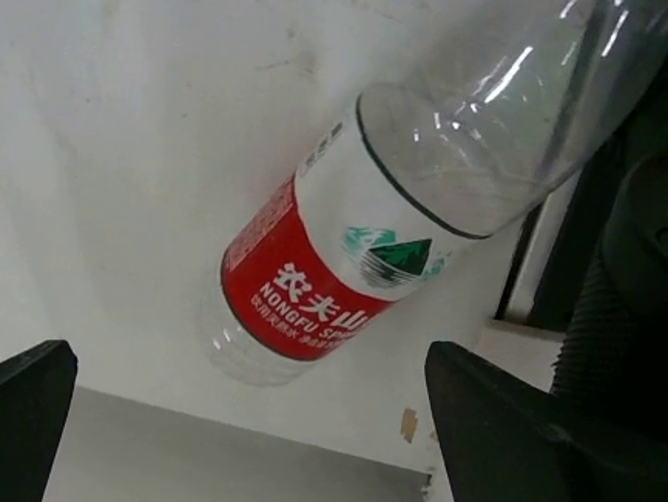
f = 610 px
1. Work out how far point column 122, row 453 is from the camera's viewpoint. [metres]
roughly 0.445 metres
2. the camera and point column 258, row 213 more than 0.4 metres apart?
no
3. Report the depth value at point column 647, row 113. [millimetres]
roughly 184 millimetres
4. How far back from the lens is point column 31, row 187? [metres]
roughly 0.297 metres
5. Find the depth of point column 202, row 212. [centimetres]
roughly 28.2 centimetres
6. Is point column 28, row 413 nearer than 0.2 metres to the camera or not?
yes
